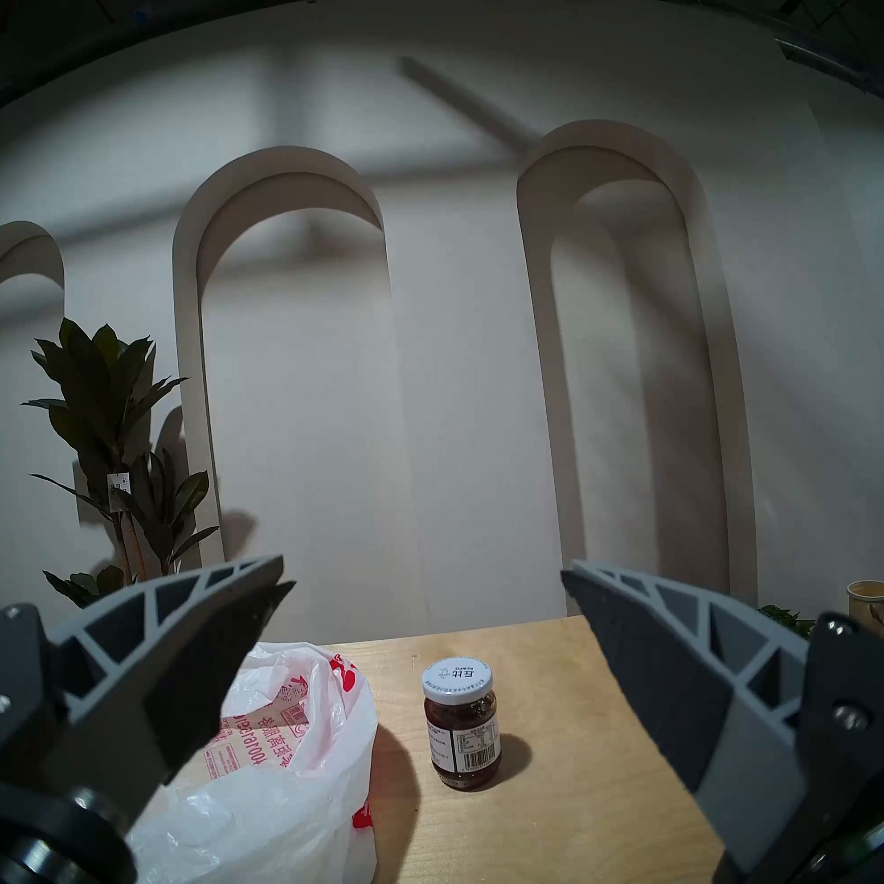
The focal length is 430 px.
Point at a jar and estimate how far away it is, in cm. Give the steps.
Pixel: (460, 723)
Endpoints: (455, 656), (468, 789)
Apparent size = √((468 − 455)² + (789 − 656)²) = 134 px
Real size ≈ 10.5 cm
Distance from the camera = focal length × real size / apparent size = 430 × 10.5 / 134 = 33.7 cm
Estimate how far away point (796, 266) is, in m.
1.539
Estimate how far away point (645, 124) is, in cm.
155.2
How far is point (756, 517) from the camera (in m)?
1.512
